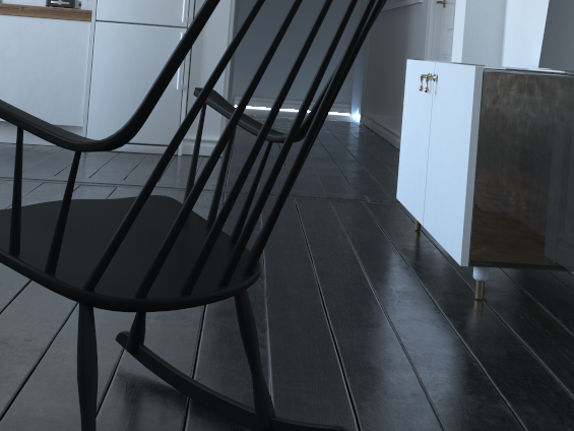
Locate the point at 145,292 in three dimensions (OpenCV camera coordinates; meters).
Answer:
(-0.23, 0.12, 1.50)

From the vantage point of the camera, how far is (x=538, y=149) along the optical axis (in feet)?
25.1

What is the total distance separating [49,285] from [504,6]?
334 centimetres

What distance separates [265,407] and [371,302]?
41.0 inches

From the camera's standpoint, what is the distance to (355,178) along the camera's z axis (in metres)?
5.32

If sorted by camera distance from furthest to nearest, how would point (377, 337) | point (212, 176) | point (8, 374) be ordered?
point (212, 176) > point (377, 337) > point (8, 374)

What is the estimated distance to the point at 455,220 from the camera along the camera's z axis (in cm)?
286

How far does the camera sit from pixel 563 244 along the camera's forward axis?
8.11 m

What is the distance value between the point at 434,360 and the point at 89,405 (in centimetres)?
105

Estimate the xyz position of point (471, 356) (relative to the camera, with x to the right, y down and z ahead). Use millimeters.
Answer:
(470, 350, 2354)

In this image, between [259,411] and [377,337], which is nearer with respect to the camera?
[259,411]

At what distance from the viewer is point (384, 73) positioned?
812 cm

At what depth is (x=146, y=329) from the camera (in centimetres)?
240

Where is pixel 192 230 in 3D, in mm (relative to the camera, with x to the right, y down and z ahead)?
(-190, 27, 1860)

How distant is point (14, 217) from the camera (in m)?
1.55

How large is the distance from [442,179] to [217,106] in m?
1.37

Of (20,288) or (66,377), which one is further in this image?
(20,288)

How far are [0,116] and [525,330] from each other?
5.44 feet

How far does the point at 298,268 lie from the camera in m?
3.12

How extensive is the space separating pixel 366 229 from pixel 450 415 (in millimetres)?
1922

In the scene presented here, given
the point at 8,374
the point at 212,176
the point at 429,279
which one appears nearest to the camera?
the point at 8,374

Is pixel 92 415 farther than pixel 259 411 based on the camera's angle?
No

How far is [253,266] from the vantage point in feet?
5.49
